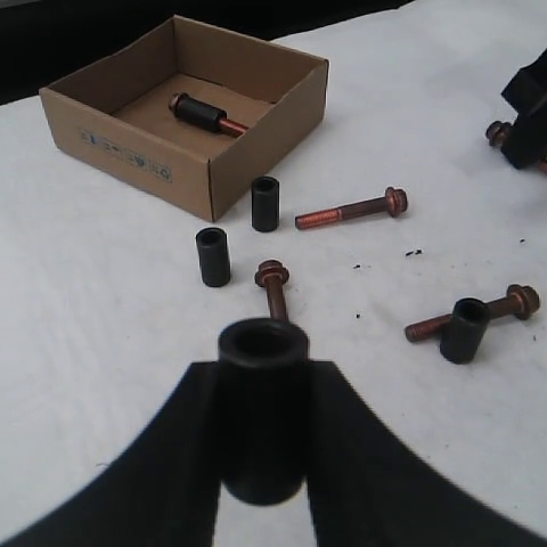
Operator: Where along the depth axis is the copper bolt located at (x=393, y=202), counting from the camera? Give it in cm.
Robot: about 36.3 cm
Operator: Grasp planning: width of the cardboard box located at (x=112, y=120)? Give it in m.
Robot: about 0.173 m
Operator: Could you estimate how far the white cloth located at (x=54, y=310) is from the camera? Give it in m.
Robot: about 0.320 m
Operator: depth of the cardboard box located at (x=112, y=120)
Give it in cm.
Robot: about 36.4 cm
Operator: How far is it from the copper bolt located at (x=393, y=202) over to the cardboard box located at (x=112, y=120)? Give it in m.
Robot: about 0.189 m
